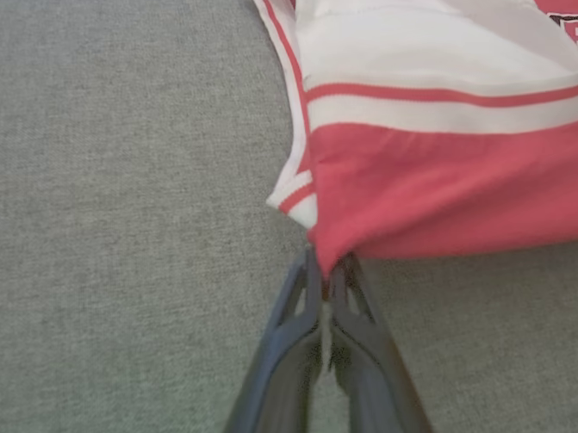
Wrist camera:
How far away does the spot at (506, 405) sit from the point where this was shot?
123mm.

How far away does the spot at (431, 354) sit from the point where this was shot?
128mm.

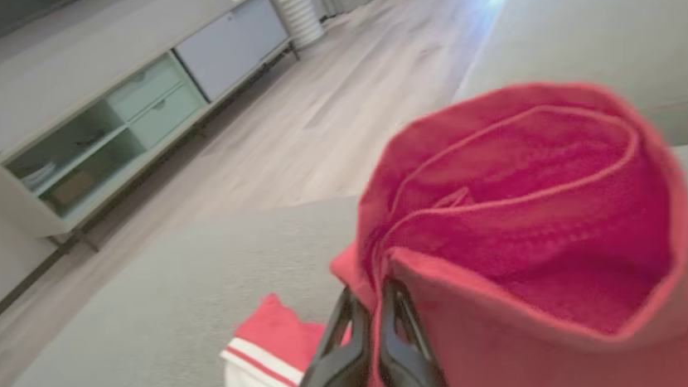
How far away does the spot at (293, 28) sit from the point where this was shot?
3190mm.

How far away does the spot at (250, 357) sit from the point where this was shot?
231mm.

